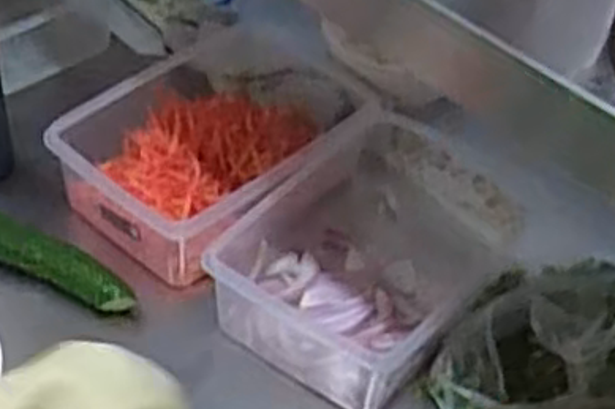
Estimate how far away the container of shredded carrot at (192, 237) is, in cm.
78.0
